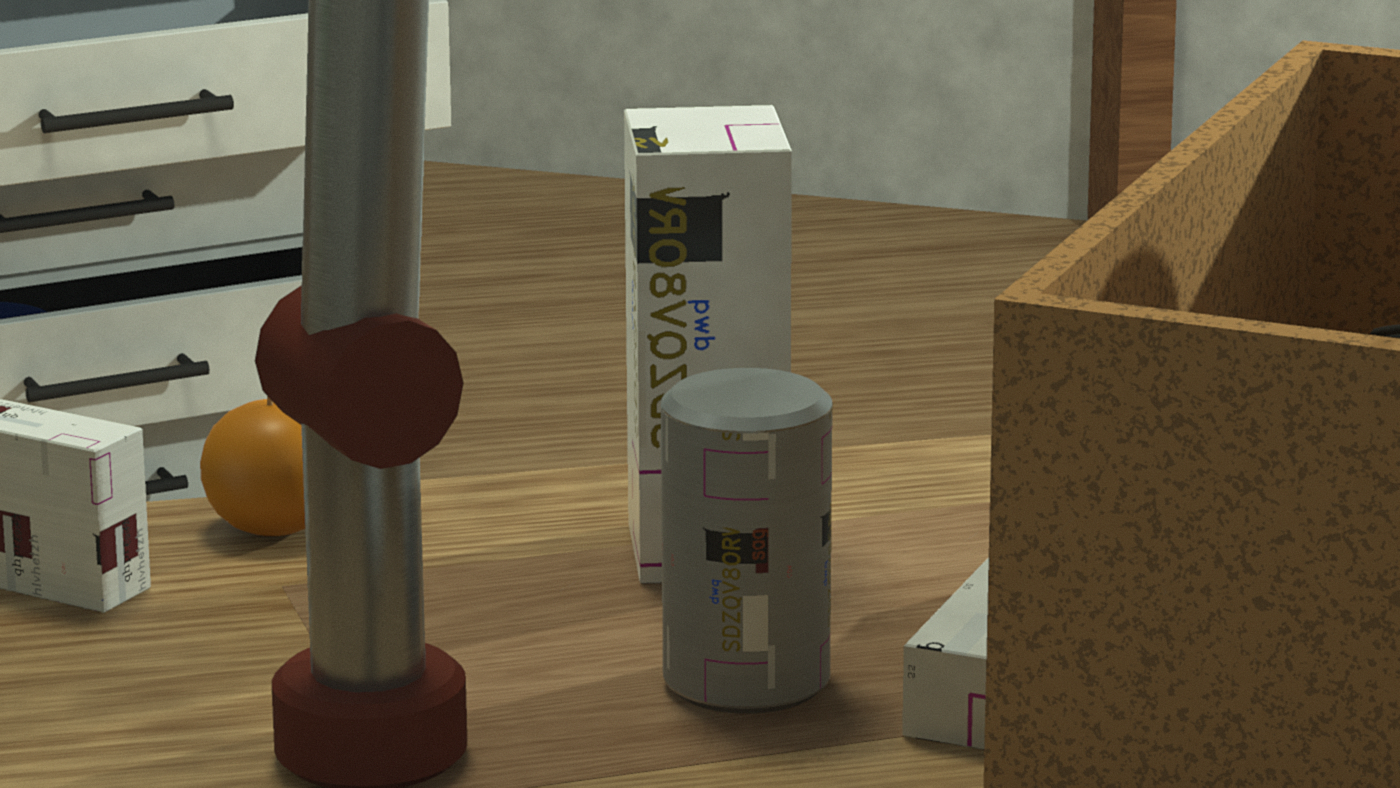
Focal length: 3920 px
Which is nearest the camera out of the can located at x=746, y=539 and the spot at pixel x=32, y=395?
the can located at x=746, y=539
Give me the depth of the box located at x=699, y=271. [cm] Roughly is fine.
160 cm
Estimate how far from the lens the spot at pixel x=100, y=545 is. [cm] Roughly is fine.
161 cm
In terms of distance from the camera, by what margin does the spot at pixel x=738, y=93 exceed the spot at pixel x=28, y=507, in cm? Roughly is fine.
280 cm
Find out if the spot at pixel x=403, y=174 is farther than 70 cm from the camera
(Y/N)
Y
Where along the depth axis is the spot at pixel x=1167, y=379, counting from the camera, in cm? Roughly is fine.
128 cm
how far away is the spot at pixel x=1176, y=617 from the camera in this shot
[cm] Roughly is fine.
131 cm
